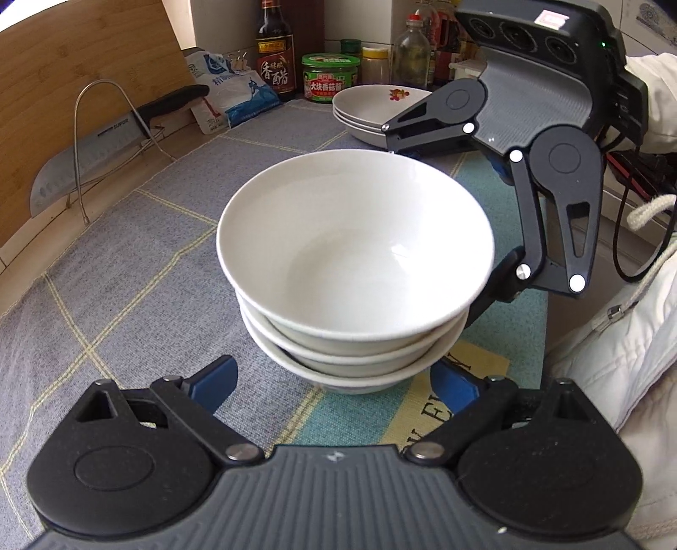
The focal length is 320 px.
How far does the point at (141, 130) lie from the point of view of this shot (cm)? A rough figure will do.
31 cm
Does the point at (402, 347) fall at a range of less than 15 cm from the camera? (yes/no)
yes
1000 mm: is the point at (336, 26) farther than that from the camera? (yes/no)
no
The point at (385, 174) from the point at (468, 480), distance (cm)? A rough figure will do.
14 cm
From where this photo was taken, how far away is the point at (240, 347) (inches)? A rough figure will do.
7 in
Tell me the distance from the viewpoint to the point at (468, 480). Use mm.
48 mm
